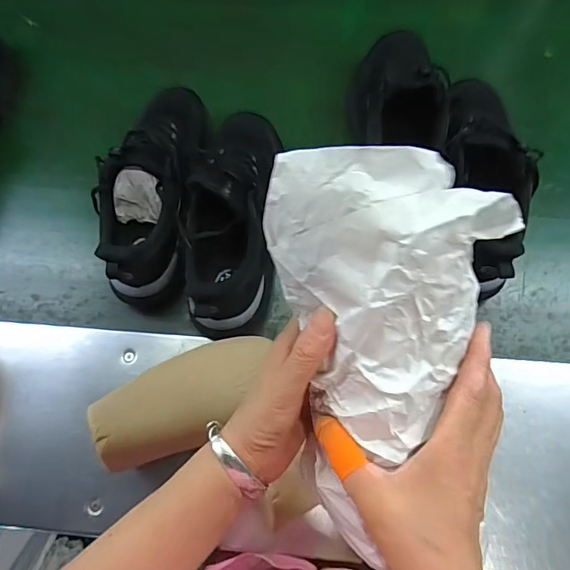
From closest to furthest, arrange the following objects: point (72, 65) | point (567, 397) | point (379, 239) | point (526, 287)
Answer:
point (379, 239) → point (567, 397) → point (526, 287) → point (72, 65)

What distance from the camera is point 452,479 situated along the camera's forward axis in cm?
24.9

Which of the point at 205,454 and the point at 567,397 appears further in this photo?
the point at 567,397

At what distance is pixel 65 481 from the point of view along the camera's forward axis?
52.1 centimetres

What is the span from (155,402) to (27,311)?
289mm

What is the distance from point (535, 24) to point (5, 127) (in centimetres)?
109.0

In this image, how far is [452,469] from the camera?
0.251 metres

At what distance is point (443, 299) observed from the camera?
25.3 cm

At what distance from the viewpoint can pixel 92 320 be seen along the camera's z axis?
611 mm

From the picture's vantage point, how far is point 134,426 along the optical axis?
0.423 metres

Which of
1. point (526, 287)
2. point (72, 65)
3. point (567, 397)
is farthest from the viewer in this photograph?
point (72, 65)

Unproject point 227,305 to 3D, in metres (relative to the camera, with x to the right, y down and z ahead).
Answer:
(-0.067, 0.024, 0.532)

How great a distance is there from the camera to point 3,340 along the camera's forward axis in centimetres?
58.7

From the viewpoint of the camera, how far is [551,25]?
994mm

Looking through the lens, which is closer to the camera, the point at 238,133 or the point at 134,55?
the point at 238,133

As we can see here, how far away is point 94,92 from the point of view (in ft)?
2.498

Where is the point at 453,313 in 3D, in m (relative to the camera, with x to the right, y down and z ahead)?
(0.097, 0.016, 0.260)

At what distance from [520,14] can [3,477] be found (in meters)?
1.278

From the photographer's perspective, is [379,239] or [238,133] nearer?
[379,239]

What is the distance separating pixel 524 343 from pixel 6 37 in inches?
35.78

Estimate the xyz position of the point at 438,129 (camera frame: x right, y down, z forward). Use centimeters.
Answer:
(19.7, -19.9, 57.8)

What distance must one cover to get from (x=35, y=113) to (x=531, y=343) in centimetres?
80.9

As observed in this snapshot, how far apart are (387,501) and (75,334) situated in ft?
1.511
